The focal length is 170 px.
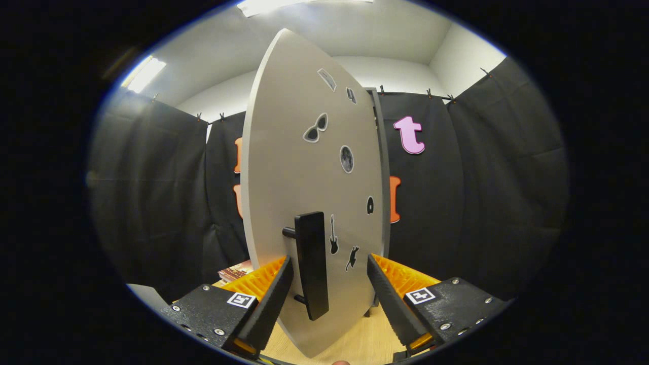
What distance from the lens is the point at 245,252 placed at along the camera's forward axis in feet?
3.36

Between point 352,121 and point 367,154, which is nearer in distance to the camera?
point 352,121

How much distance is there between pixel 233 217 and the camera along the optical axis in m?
1.03

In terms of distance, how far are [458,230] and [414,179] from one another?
528 millimetres

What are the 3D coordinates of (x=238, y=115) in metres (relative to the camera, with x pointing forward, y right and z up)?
(1.066, -0.719, 0.671)

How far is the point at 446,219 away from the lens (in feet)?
2.82

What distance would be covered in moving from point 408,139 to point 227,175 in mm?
1270

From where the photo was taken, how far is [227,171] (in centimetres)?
104.7

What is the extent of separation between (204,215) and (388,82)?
2174 mm

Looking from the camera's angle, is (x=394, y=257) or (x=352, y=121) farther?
(x=394, y=257)

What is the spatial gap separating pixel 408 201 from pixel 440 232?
346mm

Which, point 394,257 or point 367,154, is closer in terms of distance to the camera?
point 367,154

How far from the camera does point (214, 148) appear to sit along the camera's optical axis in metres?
1.05

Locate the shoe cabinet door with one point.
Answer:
[304,152]

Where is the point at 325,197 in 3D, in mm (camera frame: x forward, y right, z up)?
(211, -4, -12)

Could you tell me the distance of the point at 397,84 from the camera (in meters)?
1.31

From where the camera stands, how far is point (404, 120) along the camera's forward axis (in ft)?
3.04

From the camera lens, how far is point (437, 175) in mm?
885
